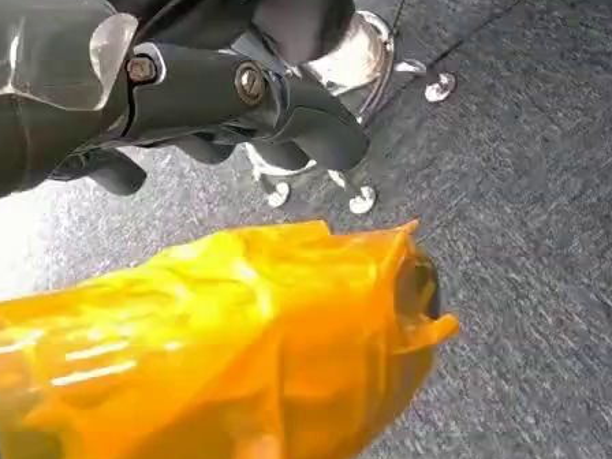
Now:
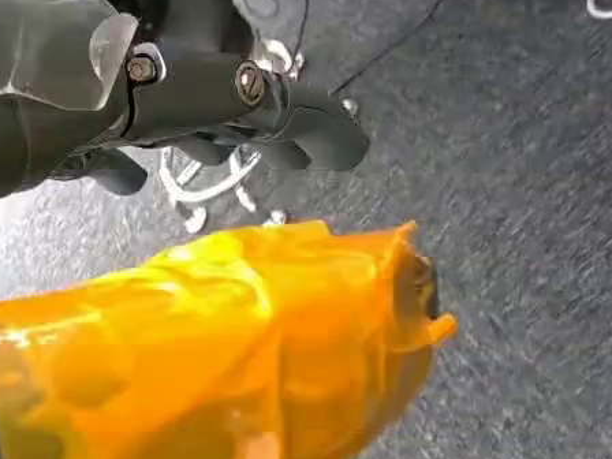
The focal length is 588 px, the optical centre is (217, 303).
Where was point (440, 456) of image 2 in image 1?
[542, 440]
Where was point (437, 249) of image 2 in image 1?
[541, 229]
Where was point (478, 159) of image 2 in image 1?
[592, 135]
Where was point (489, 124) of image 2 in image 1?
[606, 99]
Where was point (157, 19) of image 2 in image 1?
out of view
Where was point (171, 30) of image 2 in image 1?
[274, 2]
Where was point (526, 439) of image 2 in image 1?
out of view
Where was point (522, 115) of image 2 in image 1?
out of view
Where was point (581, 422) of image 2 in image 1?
out of view
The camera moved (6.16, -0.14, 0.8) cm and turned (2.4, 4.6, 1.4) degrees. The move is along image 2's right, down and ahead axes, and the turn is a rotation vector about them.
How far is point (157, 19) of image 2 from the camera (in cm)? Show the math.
Same point in image 1: out of view, so can't triangulate
Depth by eye ≈ 72.0 cm
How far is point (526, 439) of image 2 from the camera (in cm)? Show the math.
Same point in image 1: out of view, so can't triangulate
Depth by eye ≈ 58.9 cm
